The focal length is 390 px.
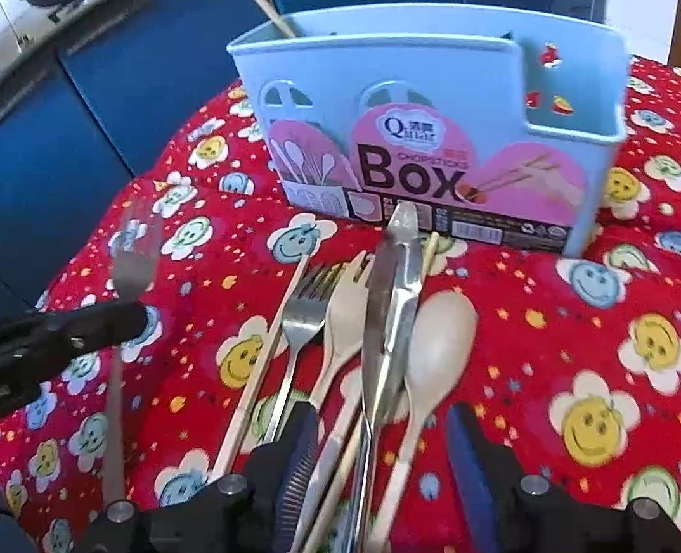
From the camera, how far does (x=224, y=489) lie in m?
0.073

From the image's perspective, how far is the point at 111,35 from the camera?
0.478 meters

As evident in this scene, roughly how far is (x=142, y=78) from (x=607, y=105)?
693 millimetres

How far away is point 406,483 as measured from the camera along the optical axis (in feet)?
0.422

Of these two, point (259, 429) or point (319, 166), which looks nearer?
point (259, 429)

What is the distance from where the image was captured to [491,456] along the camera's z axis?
0.263ft

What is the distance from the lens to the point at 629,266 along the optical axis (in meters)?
0.176

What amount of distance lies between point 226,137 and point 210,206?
0.097 metres

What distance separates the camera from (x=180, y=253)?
0.246 meters

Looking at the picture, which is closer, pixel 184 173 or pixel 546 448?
pixel 546 448

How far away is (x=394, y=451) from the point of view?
13.9cm

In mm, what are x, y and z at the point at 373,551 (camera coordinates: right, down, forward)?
(10, 98, 113)

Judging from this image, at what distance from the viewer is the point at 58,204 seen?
23.78 inches

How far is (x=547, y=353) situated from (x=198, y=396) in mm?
165

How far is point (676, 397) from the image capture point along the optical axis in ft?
0.372

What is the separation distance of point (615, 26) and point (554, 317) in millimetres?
1568

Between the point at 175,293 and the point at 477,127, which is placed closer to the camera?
the point at 477,127

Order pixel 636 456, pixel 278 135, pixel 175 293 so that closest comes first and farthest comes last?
pixel 636 456 → pixel 278 135 → pixel 175 293

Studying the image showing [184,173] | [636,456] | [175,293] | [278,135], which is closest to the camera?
[636,456]

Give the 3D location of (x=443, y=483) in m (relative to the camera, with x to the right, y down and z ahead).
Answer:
(0.037, 0.077, 0.127)

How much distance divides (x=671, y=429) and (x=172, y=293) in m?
0.272

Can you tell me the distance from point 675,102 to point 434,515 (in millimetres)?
393

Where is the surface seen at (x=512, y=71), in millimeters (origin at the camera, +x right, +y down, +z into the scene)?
(60, -77, 118)
